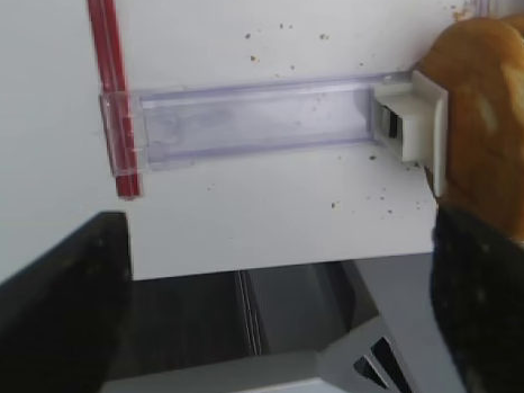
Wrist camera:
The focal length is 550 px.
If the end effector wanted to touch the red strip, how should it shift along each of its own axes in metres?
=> Left by 0.072 meters, up by 0.005 meters and forward by 0.132 meters
